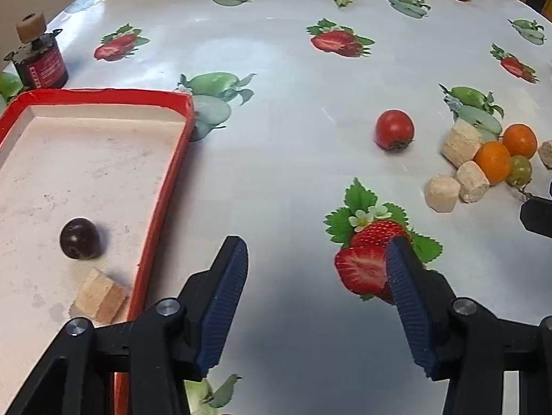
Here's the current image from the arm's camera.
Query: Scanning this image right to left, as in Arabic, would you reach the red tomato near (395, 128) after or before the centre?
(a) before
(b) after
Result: (a)
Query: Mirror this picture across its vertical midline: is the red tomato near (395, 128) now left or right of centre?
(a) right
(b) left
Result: (b)
